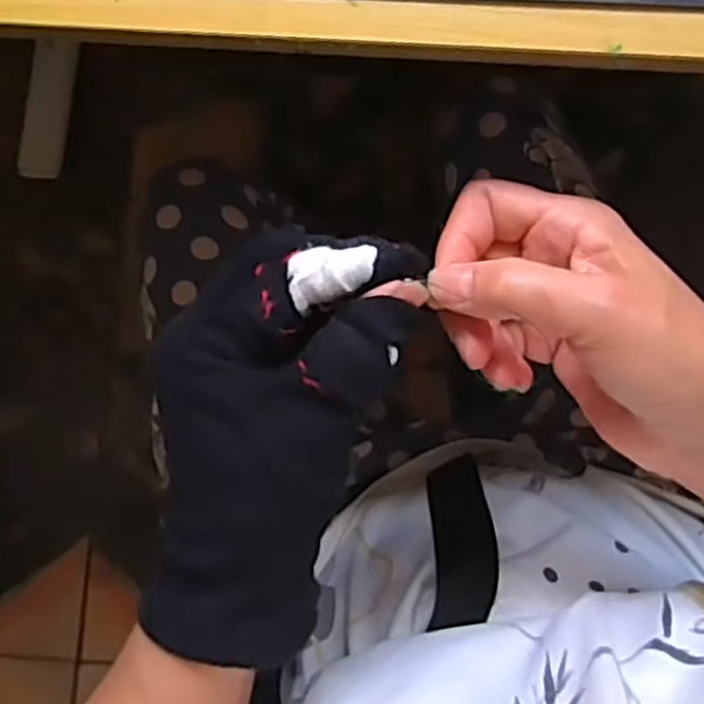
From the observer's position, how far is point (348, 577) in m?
0.463

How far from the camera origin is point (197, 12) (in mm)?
256

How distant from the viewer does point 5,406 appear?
1.112m

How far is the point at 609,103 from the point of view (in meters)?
0.991

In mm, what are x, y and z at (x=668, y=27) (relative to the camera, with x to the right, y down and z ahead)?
(106, -109, 238)

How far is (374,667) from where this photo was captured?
1.146ft

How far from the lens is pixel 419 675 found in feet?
1.104

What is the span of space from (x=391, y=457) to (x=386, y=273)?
11.94 inches

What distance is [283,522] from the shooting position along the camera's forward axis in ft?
0.916

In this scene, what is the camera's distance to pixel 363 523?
1.626 ft

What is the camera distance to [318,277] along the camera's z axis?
0.271 meters

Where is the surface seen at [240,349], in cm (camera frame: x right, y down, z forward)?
(-3.7, -0.3, 27.1)

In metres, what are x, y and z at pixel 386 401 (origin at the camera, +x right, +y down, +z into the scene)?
(0.029, 0.032, 0.600)
